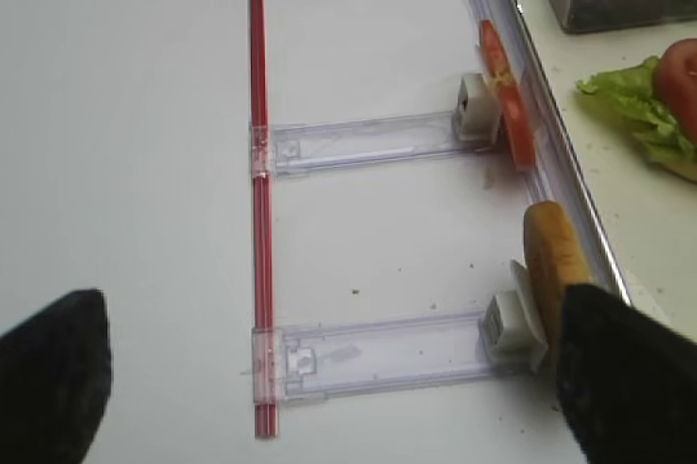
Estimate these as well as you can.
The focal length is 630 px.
- fingertip advance needed to reach the lettuce leaf at pixel 620,97: 27.3 centimetres
- sideways offset of the lettuce leaf at pixel 620,97 from fingertips: right by 17.7 centimetres
